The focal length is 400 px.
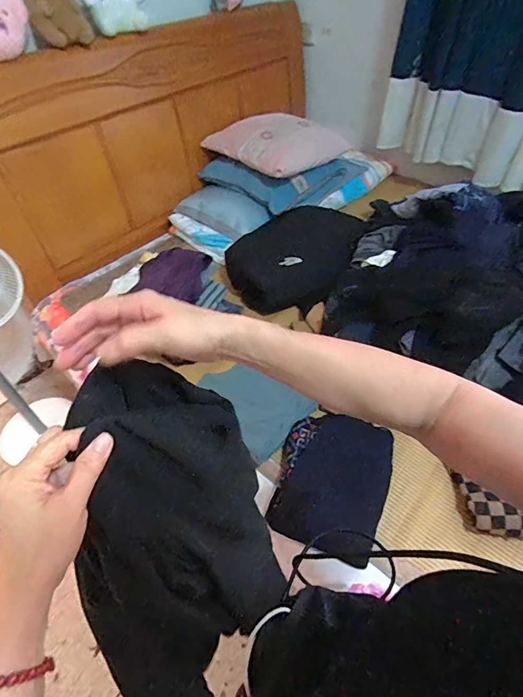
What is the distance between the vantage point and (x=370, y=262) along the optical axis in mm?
1146

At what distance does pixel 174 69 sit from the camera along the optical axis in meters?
1.373

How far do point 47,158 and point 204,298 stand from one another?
73.0cm

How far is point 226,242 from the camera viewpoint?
148.5 cm

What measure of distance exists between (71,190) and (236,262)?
63.9 centimetres

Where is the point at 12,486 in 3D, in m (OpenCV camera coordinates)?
(-0.165, 0.091, 0.273)

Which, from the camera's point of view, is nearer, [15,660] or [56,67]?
[15,660]

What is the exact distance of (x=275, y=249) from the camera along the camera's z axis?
1.302 metres

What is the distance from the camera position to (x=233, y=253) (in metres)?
1.296

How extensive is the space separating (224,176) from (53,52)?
0.647 metres

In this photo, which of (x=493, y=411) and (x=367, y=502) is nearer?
(x=493, y=411)

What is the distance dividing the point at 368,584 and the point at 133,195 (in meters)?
1.447

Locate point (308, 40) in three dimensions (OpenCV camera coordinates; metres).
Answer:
(0.241, -1.541, 1.924)

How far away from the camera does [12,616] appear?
257mm

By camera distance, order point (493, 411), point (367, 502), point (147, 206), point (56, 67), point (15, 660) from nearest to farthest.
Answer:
point (15, 660), point (493, 411), point (367, 502), point (56, 67), point (147, 206)

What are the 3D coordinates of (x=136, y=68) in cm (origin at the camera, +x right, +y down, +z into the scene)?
(-41.7, -93.7, 131.3)

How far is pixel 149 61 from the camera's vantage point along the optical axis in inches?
51.99

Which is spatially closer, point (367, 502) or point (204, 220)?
point (367, 502)

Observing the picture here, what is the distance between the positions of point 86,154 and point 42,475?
1.371m

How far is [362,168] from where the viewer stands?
173.8cm

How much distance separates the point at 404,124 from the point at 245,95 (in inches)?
32.15

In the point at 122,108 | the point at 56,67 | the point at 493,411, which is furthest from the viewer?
the point at 122,108

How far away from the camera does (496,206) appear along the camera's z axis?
1010 mm
